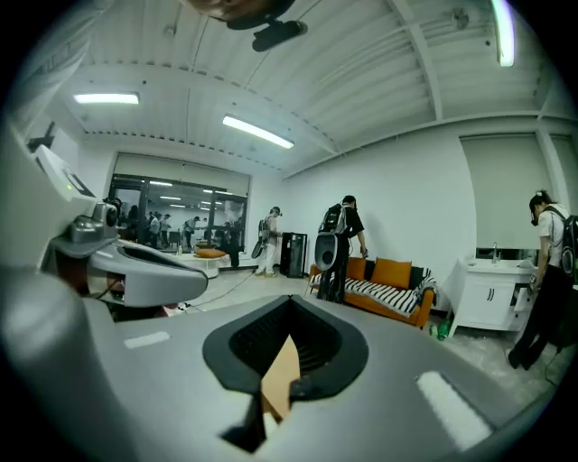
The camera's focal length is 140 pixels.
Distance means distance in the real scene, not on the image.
| point column 389, row 145 / point column 345, row 151 distance | 0.81 m. |
| viewer distance to point column 174, row 223 | 2.80 m. |
| excess range of point column 345, row 151 relative to point column 376, row 283 | 0.64 m. |
